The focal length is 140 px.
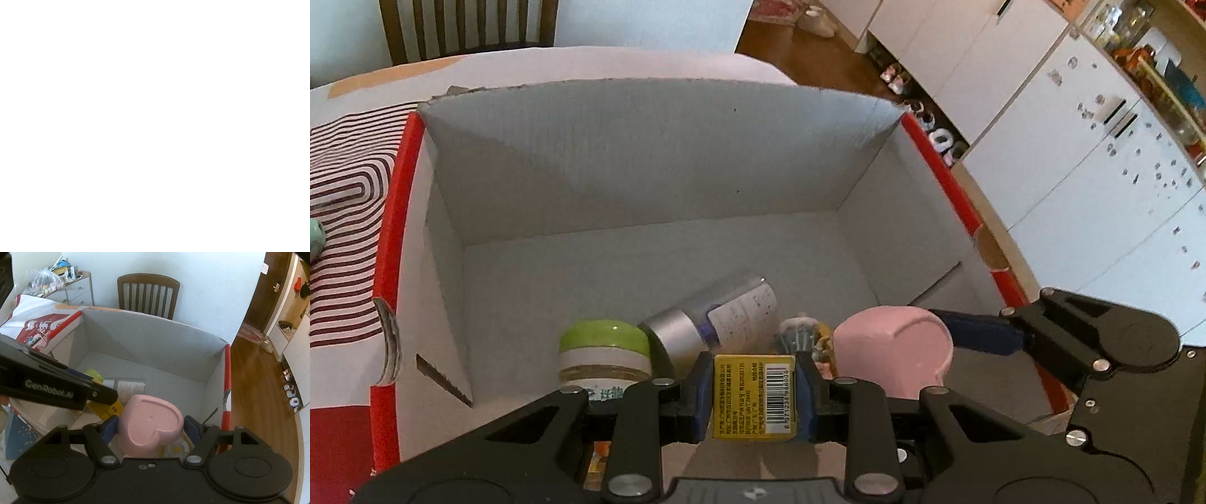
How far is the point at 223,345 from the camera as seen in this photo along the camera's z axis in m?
0.198

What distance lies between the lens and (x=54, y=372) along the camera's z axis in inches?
2.79

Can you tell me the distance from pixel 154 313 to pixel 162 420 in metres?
1.103

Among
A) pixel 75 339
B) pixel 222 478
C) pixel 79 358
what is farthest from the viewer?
pixel 79 358

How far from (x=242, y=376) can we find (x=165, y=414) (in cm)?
158.9

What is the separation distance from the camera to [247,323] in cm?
206.3

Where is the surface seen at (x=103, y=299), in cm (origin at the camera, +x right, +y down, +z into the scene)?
(-43.0, -74.9, 107.3)

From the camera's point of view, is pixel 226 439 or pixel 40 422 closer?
pixel 226 439

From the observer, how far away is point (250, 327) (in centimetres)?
208.1

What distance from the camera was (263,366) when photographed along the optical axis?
152.6 cm

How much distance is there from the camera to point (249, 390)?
4.124 feet

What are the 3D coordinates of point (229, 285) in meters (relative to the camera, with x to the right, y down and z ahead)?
(0.527, -0.675, 0.702)

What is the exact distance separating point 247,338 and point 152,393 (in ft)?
7.619

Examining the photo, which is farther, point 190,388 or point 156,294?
point 156,294

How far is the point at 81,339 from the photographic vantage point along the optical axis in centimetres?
26.7

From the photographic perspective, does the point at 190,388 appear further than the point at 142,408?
Yes

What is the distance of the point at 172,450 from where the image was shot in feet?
0.609

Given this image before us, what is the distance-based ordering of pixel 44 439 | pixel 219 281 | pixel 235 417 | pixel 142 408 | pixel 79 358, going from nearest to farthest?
pixel 44 439 → pixel 142 408 → pixel 79 358 → pixel 219 281 → pixel 235 417

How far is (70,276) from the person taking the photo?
2.409ft

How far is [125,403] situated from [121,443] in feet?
0.358

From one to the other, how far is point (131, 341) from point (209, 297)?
0.904 m

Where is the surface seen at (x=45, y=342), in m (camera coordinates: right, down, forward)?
(-0.174, -0.069, 0.181)

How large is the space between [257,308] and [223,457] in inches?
111.96
